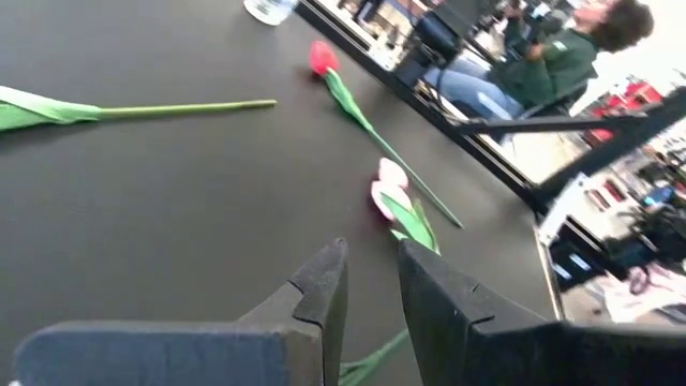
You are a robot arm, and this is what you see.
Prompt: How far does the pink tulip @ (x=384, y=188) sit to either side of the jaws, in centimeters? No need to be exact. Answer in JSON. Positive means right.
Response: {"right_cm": 3}

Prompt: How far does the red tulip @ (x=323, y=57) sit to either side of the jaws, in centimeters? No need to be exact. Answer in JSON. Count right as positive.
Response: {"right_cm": -4}

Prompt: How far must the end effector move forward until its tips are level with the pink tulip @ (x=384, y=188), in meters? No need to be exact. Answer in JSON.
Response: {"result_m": 0.27}

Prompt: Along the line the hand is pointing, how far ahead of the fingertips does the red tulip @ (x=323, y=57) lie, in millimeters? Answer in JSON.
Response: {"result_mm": 434}

